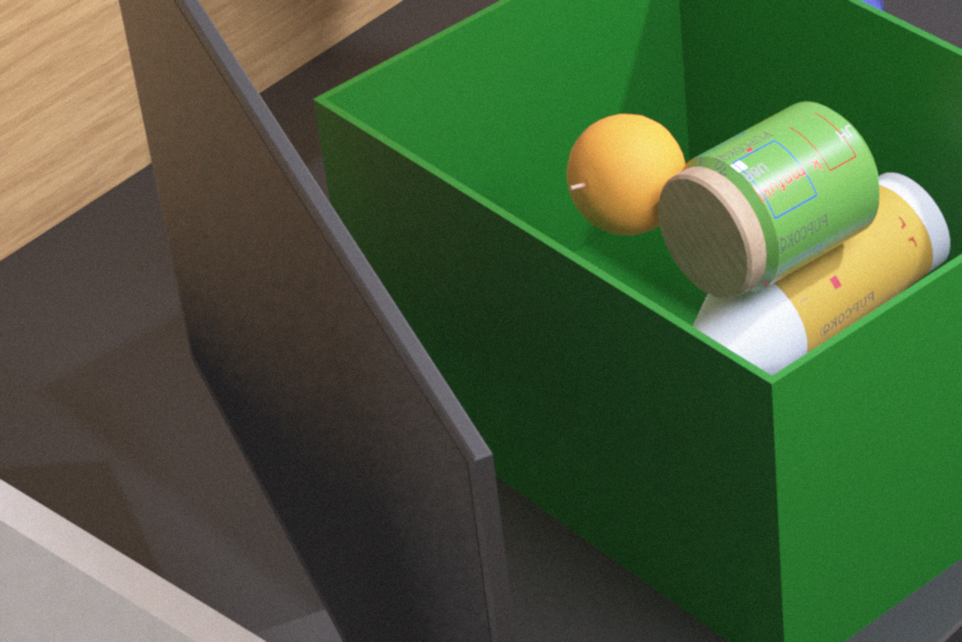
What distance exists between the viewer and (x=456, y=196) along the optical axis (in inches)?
66.96

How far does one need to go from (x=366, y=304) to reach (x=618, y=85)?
2.340 ft

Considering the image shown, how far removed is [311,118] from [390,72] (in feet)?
1.195

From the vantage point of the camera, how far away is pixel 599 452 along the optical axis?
5.605 feet

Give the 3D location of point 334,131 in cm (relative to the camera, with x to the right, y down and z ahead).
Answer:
(-8.9, -11.6, 178.3)

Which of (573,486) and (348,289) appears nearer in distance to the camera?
(348,289)

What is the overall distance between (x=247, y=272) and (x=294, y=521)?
174 mm

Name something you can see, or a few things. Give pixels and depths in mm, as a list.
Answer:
- jar [769,201]: 1673 mm

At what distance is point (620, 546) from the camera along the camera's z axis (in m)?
1.742

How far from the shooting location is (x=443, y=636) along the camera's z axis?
52.58 inches

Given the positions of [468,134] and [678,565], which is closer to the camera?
[678,565]

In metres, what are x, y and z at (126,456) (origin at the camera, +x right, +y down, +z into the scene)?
(-0.228, 0.087, 1.879)

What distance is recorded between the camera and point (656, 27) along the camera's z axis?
195.5cm

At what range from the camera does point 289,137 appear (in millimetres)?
2152

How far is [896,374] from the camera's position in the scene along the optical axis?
1600mm

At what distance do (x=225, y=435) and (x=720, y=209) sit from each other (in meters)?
0.395

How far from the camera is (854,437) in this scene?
1.599 metres

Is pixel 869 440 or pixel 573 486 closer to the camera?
pixel 869 440
